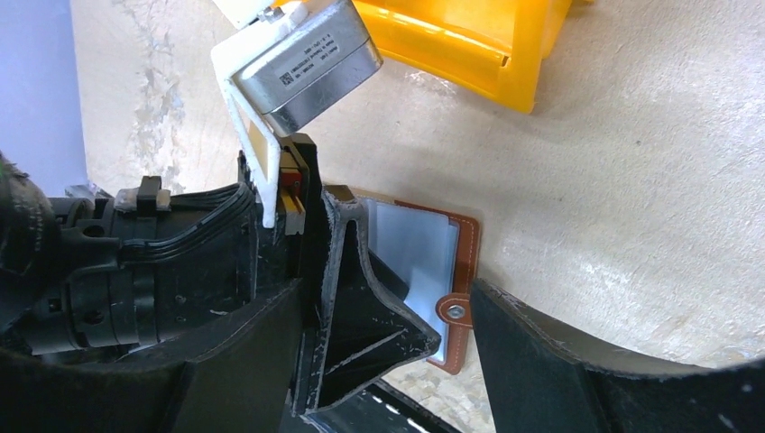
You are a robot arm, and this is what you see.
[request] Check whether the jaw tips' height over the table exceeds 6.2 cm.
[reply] Yes
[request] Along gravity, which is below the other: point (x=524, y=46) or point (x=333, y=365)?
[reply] Point (x=524, y=46)
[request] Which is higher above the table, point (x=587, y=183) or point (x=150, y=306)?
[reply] Point (x=150, y=306)
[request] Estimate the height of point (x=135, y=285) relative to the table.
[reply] 15.5 cm
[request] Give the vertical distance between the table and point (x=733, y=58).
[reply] 0.0 cm
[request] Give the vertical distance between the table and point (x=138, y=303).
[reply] 15.6 cm
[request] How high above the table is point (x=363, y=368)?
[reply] 8.1 cm
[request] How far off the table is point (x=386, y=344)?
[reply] 7.0 cm
